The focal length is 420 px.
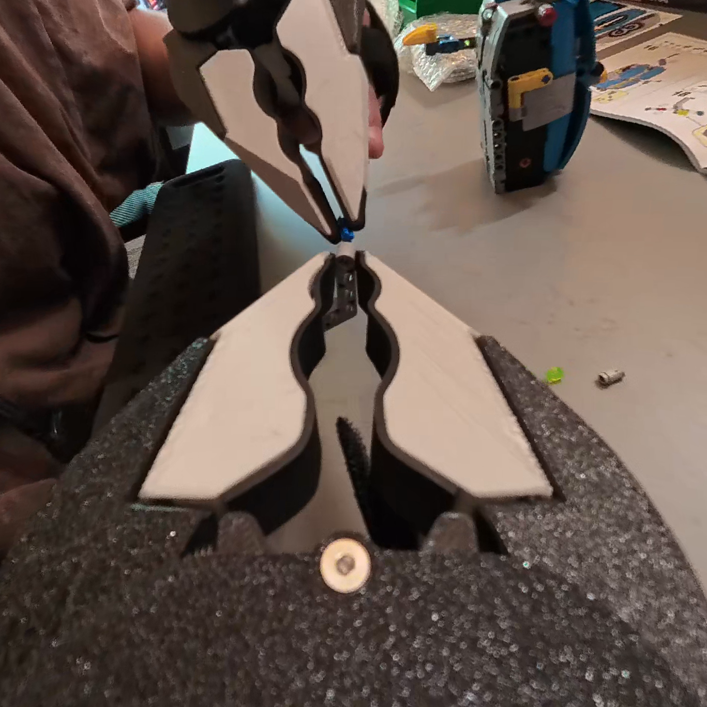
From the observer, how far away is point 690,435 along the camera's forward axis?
0.173m

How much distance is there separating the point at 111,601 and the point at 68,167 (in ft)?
1.020

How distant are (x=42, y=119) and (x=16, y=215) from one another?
0.238 feet

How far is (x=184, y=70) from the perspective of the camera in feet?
0.554

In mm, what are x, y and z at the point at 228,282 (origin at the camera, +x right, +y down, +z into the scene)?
(-87, -52, 286)

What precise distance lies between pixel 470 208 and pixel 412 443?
0.259m

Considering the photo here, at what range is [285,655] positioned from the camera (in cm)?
4.9

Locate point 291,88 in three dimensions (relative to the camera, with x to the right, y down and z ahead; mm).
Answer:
(-29, -125, 180)

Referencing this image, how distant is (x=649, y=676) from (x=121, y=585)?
6.1cm

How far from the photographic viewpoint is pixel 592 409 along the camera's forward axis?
18.9cm

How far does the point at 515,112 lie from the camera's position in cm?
23.5

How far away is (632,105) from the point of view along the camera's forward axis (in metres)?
0.289

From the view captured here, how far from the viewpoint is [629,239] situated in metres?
0.234

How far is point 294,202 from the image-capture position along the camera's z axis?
15.2 centimetres

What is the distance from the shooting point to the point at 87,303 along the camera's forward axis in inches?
12.50

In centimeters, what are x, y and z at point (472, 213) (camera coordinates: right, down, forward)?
(8.5, -10.1, 28.6)

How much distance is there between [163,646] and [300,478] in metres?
0.030
